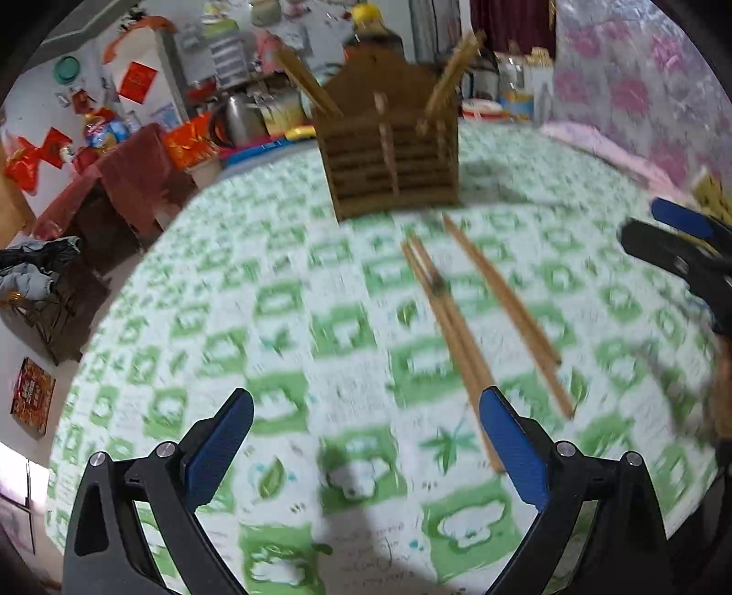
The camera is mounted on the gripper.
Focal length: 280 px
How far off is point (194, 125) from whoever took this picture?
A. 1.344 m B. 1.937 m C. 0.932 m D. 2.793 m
A.

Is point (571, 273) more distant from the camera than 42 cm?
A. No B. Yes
A.

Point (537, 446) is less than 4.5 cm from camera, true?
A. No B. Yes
A.

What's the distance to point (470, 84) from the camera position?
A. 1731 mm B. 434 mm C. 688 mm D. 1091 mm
C.

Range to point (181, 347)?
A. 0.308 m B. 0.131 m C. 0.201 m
C.

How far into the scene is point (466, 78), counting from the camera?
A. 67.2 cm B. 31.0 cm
A.

